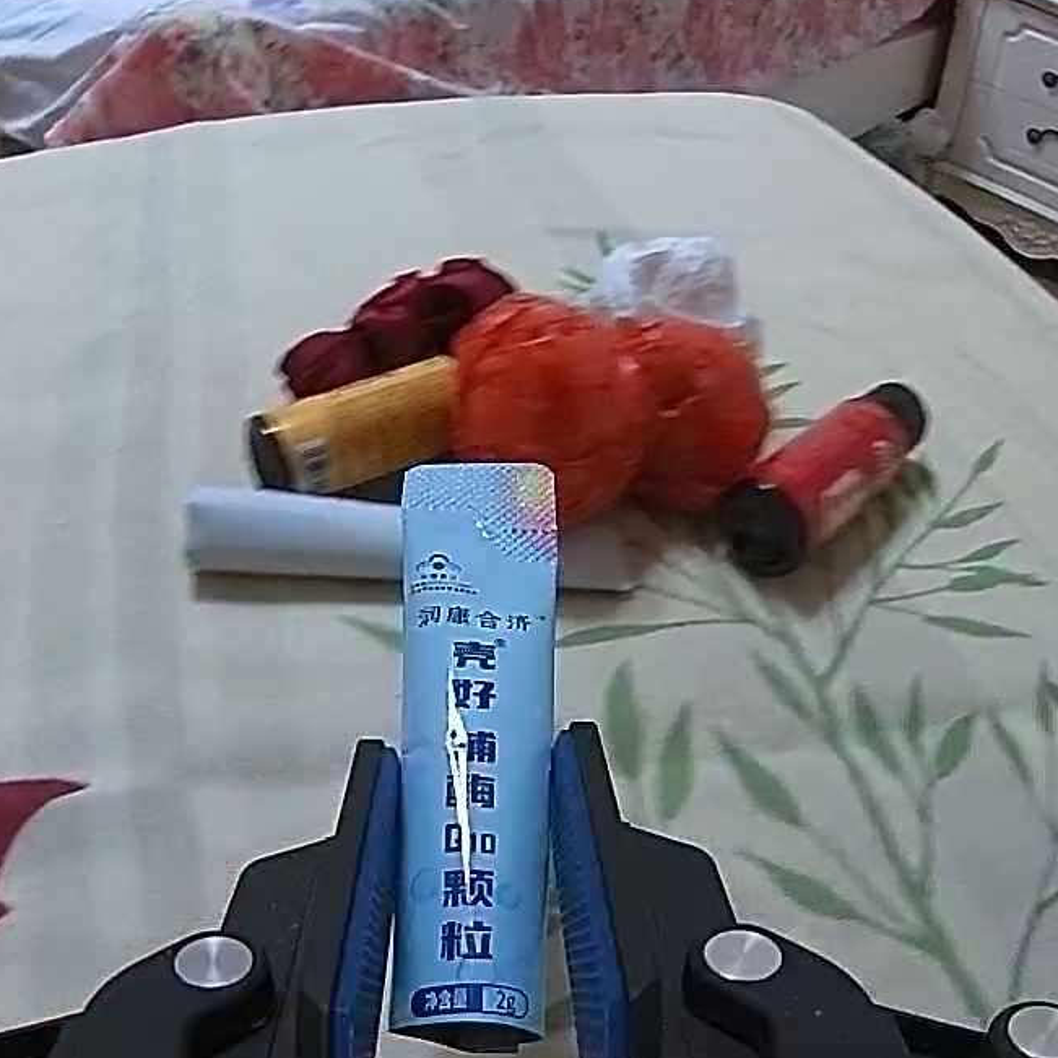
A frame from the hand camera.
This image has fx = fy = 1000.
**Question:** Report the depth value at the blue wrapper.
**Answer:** 5.7 inches

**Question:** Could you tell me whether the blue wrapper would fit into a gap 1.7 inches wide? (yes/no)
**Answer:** yes

